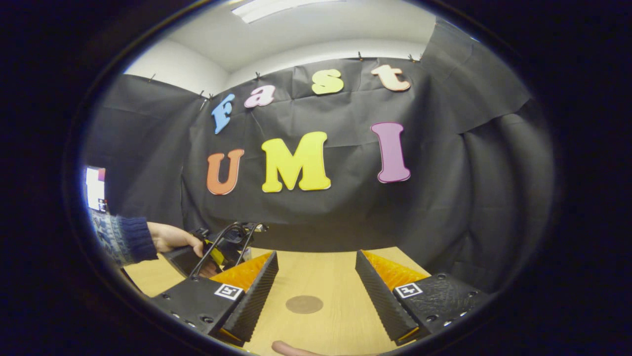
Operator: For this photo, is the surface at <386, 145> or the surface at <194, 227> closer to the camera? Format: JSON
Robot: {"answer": "surface at <386, 145>"}
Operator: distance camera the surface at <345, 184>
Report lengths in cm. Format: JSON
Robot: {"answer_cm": 67.9}
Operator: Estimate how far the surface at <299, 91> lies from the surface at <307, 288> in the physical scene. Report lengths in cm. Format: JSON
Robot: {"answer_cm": 108.6}
